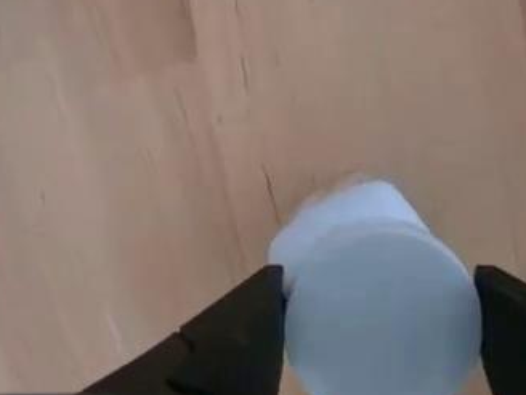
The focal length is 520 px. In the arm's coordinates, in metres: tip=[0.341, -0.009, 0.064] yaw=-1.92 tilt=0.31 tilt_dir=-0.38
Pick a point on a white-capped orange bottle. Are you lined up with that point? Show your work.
White-capped orange bottle: pixel (379, 323)
Where the gripper would land: (386, 284)
Offset right in the image ≈ -0.002 m
Offset up in the image ≈ -0.006 m
Image right, in the arm's axes = (cos(yaw), sin(yaw)) = (cos(-1.92), sin(-1.92)) = (-0.342, -0.940)
Image up, in the arm's axes = (-sin(yaw), cos(yaw)) = (0.940, -0.342)
Move = offset right × image right + offset up × image up = -0.002 × (-0.342, -0.940) + (-0.006) × (0.940, -0.342) = (-0.005, 0.004) m
Target = tip + move = (0.341, -0.009) + (-0.005, 0.004) = (0.336, -0.005) m
Length of the move = √((-0.005)² + 0.004²) = 0.006 m
Lined up (within 0.02 m)? 0.006 < 0.02, so yes
